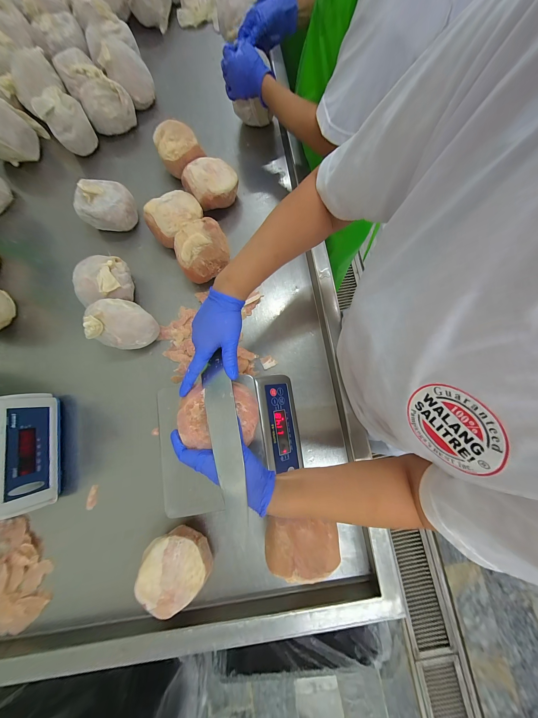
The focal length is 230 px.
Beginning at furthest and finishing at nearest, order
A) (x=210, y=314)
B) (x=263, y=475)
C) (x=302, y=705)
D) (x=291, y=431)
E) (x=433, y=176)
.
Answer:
1. (x=302, y=705)
2. (x=291, y=431)
3. (x=210, y=314)
4. (x=263, y=475)
5. (x=433, y=176)

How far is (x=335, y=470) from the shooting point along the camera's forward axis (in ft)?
1.101

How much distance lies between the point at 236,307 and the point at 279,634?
0.568 metres

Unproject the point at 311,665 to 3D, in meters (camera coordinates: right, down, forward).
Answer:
(0.127, 0.925, 0.705)

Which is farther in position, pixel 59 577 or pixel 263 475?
pixel 59 577

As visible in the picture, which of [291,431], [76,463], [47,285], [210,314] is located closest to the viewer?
[210,314]

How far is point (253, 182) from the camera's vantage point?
653mm

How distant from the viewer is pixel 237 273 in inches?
13.61

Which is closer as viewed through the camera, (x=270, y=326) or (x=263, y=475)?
(x=263, y=475)

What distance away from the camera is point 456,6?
315 millimetres

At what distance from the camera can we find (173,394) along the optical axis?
0.434 metres

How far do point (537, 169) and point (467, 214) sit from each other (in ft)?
0.129

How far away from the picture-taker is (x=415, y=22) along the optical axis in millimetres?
326

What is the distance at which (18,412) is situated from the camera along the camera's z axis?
18.33 inches

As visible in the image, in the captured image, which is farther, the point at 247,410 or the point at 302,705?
the point at 302,705

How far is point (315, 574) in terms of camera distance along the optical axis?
388mm

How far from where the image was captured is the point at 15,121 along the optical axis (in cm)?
65.9

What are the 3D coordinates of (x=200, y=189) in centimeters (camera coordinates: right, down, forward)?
(-16.9, -41.6, 57.3)

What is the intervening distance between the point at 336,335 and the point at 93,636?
29.35 inches

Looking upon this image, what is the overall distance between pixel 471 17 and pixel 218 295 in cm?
31.6

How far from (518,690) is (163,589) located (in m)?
1.818

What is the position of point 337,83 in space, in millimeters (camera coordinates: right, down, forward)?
(119, -475, 404)

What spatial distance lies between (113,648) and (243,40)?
1271 millimetres
